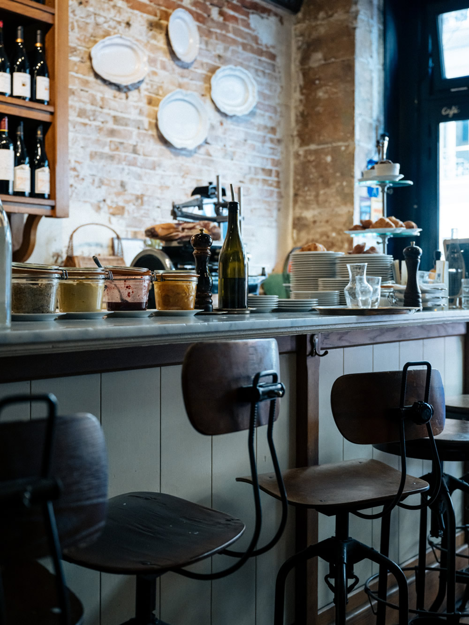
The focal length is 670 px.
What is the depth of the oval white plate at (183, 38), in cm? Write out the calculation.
Endpoints: (177, 8), (191, 62)
Physical size: about 35.5 cm
Size in pixels = sqrt((191 - 177)^2 + (62 - 8)^2) = 56 px
Depth = focal length * physical size / size in pixels = 670 * 35.5 / 56 = 424.7 cm
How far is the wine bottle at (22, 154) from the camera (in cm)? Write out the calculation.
Endpoints: (22, 122), (19, 195)
Physical size: about 32.2 cm
Size in pixels = sqrt((22 - 19)^2 + (195 - 122)^2) = 73 px
Depth = focal length * physical size / size in pixels = 670 * 32.2 / 73 = 295.5 cm
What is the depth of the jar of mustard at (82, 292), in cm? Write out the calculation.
Endpoints: (59, 311), (110, 272)
Physical size: about 14.5 cm
Size in pixels = sqrt((110 - 59)^2 + (311 - 272)^2) = 64 px
Depth = focal length * physical size / size in pixels = 670 * 14.5 / 64 = 151.8 cm
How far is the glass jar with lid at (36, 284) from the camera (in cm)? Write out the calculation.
Endpoints: (11, 277), (67, 277)
Physical size: about 11.5 cm
Size in pixels = 67 - 11 = 56 px
Depth = focal length * physical size / size in pixels = 670 * 11.5 / 56 = 137.6 cm
